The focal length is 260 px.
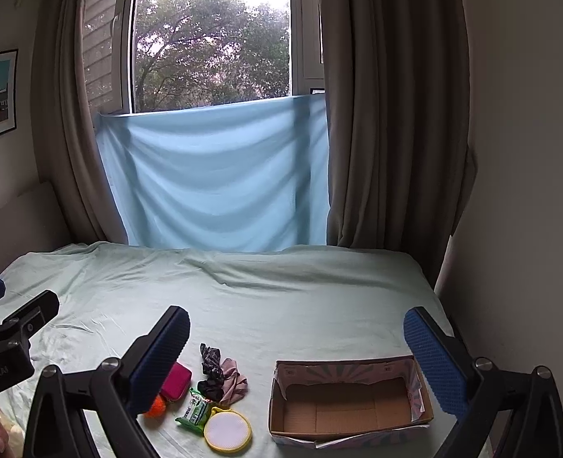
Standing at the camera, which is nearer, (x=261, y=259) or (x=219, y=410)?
(x=219, y=410)

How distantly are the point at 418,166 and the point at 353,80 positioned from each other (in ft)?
1.267

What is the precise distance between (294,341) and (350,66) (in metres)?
0.830

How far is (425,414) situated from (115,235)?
1.477 m

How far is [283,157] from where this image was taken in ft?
3.442

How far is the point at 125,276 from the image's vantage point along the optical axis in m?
0.901

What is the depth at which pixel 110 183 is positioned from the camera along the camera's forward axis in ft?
3.716

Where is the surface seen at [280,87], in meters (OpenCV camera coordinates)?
(-0.010, -0.607, 0.979)

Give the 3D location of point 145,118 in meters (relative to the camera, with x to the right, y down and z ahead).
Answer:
(-0.662, -0.530, 1.021)

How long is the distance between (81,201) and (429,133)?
5.278 ft

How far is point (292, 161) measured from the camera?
1053 mm

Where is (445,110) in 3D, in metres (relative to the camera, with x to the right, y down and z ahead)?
(0.546, -0.406, 0.664)

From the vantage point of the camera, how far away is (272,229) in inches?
47.58

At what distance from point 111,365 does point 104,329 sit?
2.732 ft

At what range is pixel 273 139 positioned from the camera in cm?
102.1

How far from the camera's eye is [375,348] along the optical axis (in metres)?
0.579

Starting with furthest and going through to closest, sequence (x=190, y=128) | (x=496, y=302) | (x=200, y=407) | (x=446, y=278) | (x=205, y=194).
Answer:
(x=205, y=194)
(x=190, y=128)
(x=446, y=278)
(x=496, y=302)
(x=200, y=407)

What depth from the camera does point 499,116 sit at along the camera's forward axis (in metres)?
0.513

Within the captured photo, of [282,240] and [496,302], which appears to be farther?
[282,240]

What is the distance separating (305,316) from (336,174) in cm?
47.9

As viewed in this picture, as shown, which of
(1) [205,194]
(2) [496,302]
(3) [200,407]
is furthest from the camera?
(1) [205,194]

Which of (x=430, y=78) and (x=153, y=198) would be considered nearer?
(x=430, y=78)

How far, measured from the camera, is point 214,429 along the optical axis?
16.00 inches
